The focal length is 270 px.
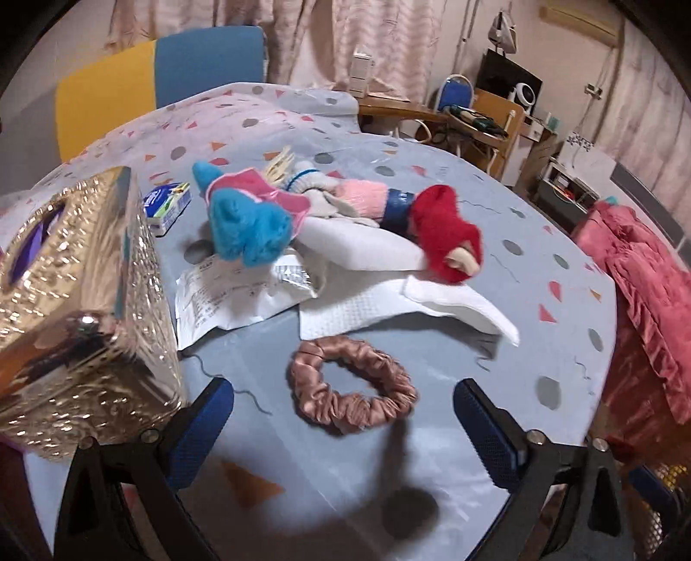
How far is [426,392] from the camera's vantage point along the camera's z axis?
0.156m

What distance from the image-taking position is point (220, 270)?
0.163m

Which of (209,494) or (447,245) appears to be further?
(447,245)

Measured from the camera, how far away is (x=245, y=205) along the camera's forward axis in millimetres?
116

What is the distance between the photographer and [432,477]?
121 mm

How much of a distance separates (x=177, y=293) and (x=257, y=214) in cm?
11.0

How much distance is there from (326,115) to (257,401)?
2.515 ft

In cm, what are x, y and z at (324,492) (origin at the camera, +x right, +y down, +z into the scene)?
(-1.0, 9.9, 11.2)

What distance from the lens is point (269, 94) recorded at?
54.9cm

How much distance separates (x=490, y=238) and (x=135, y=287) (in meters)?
0.347

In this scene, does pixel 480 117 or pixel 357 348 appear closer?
pixel 357 348

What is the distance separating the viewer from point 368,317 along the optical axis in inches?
7.06

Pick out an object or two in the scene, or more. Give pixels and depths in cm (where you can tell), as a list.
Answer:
- shiny gold box (82,302)
- blue plush toy (248,229): 11.6 cm
- red plush toy (447,240): 19.1 cm
- pink satin scrunchie (352,385): 15.5 cm
- table (497,268): 25.2 cm
- small blue-and-white pack (171,207): 22.5 cm

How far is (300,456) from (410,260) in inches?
6.09

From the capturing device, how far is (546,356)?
0.183 metres

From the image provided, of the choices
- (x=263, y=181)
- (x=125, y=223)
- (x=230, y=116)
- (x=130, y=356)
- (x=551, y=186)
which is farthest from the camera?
(x=551, y=186)

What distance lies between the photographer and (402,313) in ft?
0.643

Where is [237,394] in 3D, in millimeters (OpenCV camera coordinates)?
(-63, 55, 142)
